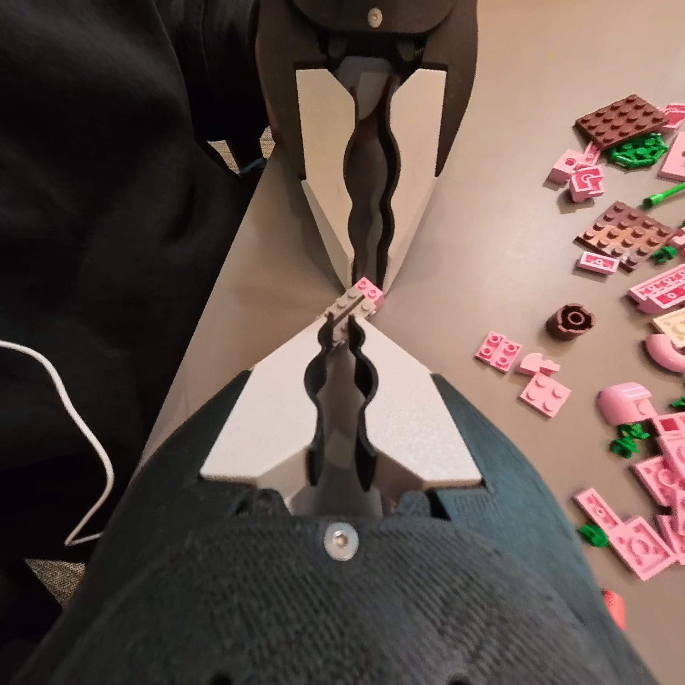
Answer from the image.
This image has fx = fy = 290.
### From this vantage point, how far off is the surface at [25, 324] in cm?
13.4

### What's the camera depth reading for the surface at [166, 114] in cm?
17.9

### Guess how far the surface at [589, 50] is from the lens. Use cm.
20.4

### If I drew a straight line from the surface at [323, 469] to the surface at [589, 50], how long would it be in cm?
33.4

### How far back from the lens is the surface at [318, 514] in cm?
14.1

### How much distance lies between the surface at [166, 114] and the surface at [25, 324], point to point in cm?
14.6

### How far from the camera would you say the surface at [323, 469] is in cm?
14.7

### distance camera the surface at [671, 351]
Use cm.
12.9

